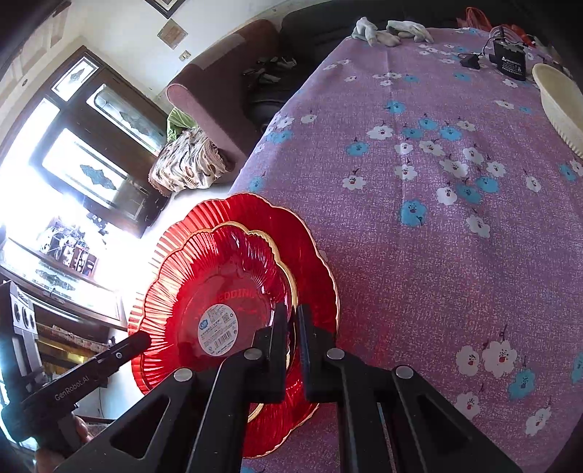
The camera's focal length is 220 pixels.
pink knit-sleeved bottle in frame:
NO
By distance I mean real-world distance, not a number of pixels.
est. distance the spot at pixel (399, 289) to the spot at pixel (172, 342):
19.8 cm
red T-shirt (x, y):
Not in the image
purple floral cloth (x, y):
(455, 203)
larger plate (x, y):
(313, 262)
